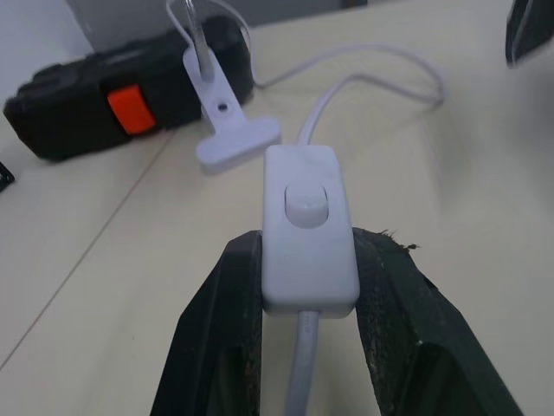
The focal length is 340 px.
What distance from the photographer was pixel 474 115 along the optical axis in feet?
0.826

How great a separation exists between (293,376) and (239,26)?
36.8 centimetres

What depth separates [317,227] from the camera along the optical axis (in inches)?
3.33

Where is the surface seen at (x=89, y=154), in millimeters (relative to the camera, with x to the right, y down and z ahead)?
(-196, -57, 354)

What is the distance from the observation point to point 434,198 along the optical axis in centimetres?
20.2

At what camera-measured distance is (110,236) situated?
0.831 feet

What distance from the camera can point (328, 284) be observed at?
3.03 inches

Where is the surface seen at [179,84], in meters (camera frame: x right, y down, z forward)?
(-0.091, -0.118, 0.319)

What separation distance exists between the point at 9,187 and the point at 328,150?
37.8cm

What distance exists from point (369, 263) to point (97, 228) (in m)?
0.247

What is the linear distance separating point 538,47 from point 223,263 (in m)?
0.155

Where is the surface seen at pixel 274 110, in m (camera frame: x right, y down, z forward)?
(-0.002, -0.096, 0.330)

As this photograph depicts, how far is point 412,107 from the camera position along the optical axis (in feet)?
0.905

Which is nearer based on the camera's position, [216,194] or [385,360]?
[385,360]

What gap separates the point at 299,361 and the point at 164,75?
11.91 inches

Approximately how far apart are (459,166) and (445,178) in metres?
0.014

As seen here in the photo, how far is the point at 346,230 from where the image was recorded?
0.275ft

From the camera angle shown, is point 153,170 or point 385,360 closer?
point 385,360

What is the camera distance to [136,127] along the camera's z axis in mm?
335

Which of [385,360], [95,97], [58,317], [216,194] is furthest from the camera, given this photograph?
[95,97]

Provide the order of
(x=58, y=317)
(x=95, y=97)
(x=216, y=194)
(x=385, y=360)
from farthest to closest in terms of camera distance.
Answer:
(x=95, y=97) → (x=216, y=194) → (x=58, y=317) → (x=385, y=360)

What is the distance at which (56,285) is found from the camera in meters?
0.229

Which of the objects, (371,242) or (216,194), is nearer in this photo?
(371,242)
